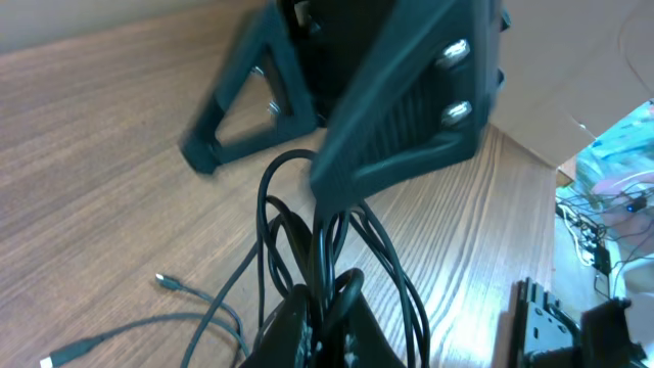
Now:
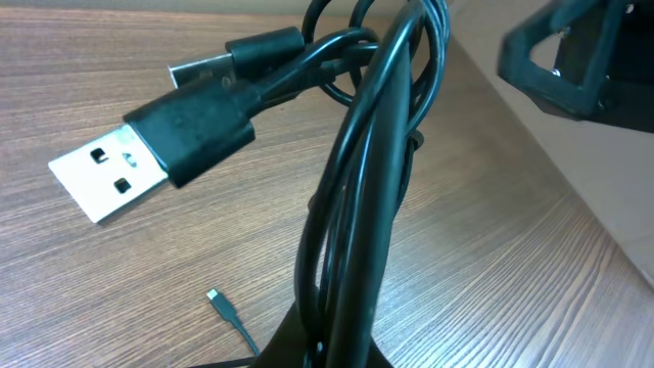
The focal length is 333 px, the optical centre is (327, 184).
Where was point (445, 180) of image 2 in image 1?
hidden
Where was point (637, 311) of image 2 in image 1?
[532, 183]
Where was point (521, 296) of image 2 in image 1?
[433, 209]
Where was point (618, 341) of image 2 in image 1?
[522, 213]
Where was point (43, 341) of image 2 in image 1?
out of view
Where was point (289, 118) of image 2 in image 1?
[155, 128]
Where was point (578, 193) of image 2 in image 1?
hidden
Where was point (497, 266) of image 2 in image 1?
[404, 192]
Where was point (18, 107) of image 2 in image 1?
out of view
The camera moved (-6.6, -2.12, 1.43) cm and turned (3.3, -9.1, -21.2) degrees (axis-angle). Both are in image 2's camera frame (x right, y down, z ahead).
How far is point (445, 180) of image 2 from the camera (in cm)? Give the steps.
Same point in image 1: hidden, so can't triangulate
Depth ≈ 52.4 cm
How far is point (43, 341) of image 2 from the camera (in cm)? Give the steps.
Same point in image 1: out of view, so can't triangulate
Depth ≈ 23.3 cm
